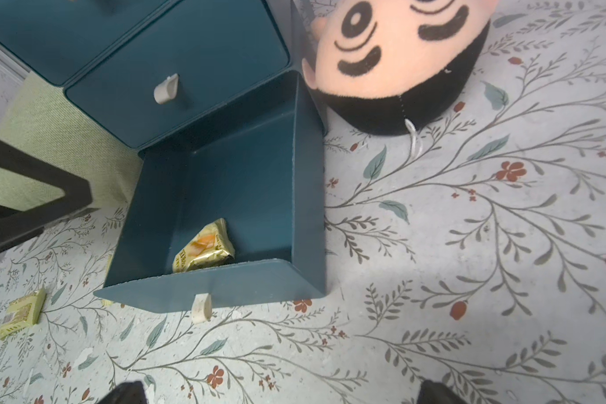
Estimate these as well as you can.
<question>Would it be false to say the yellow cookie packet seen at (207, 252) is to the right of the plush toy from the camera's view?</question>
<answer>Yes</answer>
<question>If a robot that mixes up left and right were told to grab the one on the right in this view, which of the plush toy or the yellow cookie packet seen at (207, 252) would it grab?</question>
<answer>The yellow cookie packet</answer>
<question>If you read the image row by row starting at the top edge, which of the yellow cookie packet seen at (207, 252) or the plush toy comes up first?</question>
<answer>The plush toy</answer>
